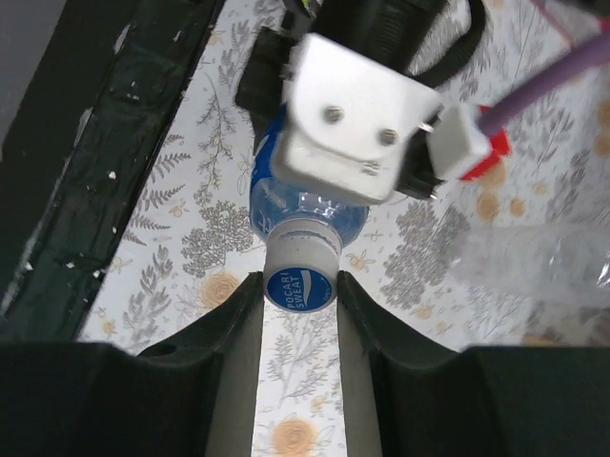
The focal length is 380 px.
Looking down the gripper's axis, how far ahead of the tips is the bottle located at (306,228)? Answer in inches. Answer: 0.6 in
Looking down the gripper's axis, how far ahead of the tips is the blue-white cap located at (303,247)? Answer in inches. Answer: 0.2 in
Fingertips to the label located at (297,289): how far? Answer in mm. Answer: 10 mm
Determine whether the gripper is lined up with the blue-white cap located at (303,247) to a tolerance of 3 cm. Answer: Yep
